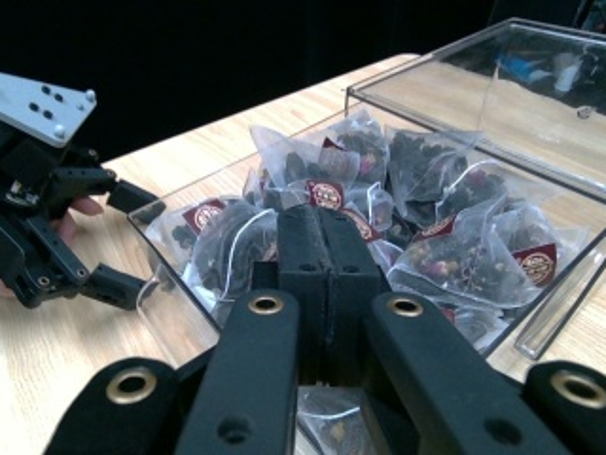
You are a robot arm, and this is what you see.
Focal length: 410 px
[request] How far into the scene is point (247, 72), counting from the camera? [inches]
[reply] 48.4 inches, roughly.
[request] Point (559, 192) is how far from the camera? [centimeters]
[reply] The camera is 18.4 centimeters from point (559, 192).
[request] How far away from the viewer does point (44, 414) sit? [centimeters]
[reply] 21.3 centimeters from the camera.
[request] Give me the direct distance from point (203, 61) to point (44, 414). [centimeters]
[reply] My estimate is 107.6 centimeters.
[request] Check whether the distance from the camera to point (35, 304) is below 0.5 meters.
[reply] yep
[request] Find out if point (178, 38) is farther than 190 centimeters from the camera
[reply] nope
